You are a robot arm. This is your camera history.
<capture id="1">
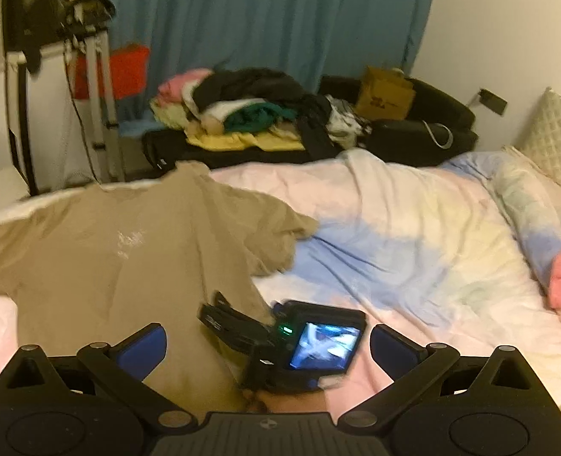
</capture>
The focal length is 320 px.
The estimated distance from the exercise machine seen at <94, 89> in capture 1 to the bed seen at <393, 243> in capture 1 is 1.04 m.
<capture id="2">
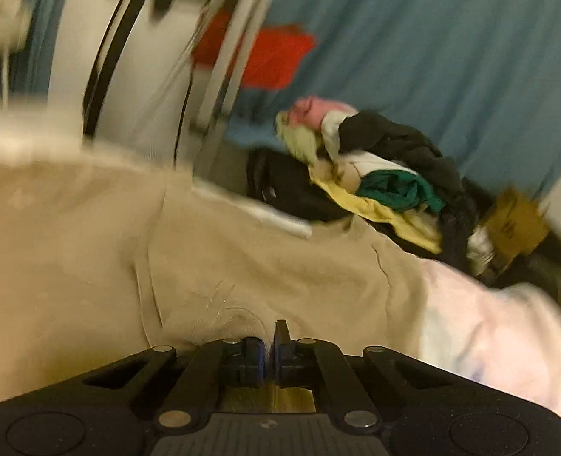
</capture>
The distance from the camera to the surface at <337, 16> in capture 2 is 1.06 m.
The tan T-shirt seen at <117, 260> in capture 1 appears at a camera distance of 0.45 m.
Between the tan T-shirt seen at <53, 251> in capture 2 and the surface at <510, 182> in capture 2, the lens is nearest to the tan T-shirt seen at <53, 251> in capture 2.
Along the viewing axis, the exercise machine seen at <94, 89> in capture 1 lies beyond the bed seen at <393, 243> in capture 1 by 0.28 m.
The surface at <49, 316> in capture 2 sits 0.14 m from the camera.
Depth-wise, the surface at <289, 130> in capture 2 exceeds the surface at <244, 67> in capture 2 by 0.22 m.
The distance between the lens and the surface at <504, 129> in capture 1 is 1.27 m.
